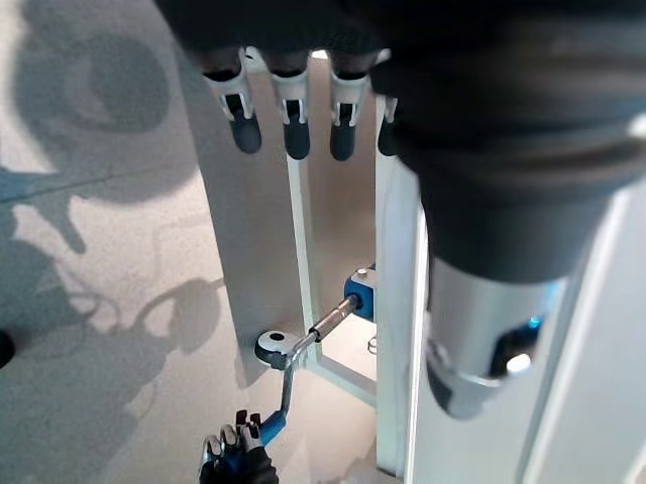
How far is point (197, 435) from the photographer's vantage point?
2.636 feet

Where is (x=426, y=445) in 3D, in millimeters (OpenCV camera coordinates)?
(119, 231, 393)

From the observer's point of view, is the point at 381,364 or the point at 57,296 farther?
the point at 57,296

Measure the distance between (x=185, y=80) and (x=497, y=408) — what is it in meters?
0.69

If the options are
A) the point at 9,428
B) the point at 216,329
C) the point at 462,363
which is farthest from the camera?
the point at 216,329

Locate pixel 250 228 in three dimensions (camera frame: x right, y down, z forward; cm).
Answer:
(-19.7, -7.7, 78.2)

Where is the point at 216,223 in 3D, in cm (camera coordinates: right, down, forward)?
(-25.1, -8.0, 69.9)

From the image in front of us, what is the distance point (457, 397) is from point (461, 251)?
0.05 metres

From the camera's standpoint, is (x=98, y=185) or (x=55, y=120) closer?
(x=55, y=120)

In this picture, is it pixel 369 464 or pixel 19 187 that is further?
pixel 369 464

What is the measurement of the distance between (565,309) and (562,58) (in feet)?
0.86

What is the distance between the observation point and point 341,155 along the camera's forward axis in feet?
0.60

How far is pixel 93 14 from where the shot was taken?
17.55 inches

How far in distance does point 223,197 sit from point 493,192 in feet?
2.31

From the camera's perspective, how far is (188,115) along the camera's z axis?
1.936 ft

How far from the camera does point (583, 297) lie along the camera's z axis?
0.775ft

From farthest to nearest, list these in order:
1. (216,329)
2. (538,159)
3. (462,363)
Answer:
(216,329)
(462,363)
(538,159)

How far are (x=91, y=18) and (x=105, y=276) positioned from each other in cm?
38.9

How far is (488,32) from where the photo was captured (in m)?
0.05

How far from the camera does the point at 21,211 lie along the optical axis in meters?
0.44

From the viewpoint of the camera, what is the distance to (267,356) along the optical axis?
2.726 feet

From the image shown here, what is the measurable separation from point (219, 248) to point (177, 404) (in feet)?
1.23

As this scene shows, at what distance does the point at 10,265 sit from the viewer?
44.2 centimetres
